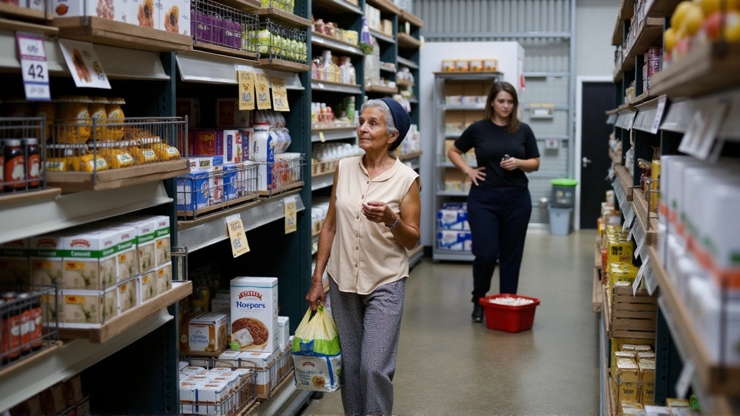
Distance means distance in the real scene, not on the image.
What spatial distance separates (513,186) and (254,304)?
111 inches

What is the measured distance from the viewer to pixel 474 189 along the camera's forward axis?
6.09m

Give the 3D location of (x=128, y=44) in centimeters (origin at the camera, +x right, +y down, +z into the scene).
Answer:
(-78, -53, 244)

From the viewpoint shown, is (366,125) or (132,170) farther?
(366,125)

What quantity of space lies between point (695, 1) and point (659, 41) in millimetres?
2484

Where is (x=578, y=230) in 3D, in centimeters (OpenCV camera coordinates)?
(338, 37, 1230)

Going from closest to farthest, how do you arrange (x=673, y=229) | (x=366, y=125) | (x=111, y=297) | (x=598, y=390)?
(x=673, y=229) < (x=111, y=297) < (x=366, y=125) < (x=598, y=390)

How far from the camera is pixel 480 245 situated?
6.02m

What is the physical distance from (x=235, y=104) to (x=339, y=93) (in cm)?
245

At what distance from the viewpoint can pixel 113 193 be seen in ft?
7.81

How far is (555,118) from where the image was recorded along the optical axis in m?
12.2

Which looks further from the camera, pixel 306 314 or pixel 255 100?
pixel 255 100

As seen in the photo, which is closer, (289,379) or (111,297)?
(111,297)

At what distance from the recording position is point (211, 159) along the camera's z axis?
3.46 metres

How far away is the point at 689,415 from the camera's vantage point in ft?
7.22

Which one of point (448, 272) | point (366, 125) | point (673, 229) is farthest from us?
point (448, 272)

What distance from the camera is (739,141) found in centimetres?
191

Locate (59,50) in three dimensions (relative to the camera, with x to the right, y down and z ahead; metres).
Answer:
(-0.87, -0.44, 2.14)

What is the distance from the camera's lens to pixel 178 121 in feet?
8.99

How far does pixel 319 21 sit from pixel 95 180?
11.5 ft

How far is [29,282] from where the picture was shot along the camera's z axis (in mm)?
2205

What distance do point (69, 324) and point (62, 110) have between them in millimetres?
647

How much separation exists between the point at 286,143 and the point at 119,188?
213cm
